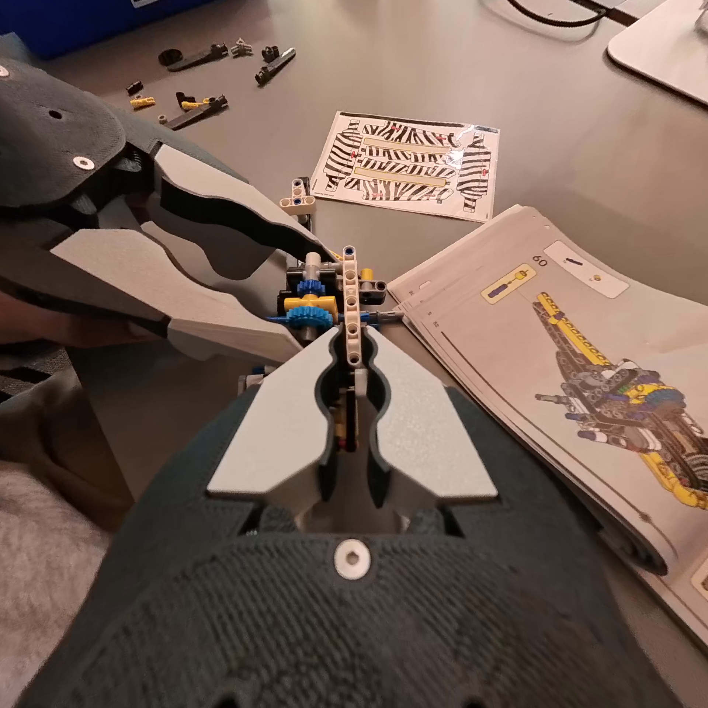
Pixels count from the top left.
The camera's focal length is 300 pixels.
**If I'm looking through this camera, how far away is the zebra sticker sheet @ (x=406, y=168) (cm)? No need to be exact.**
24cm.

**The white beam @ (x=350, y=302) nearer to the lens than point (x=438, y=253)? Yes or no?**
Yes.

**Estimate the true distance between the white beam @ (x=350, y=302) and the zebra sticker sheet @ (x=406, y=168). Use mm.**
163mm.

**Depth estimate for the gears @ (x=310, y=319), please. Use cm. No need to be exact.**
14cm.

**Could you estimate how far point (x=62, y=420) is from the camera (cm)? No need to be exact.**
22cm.

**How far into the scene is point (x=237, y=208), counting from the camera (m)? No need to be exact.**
0.15m.

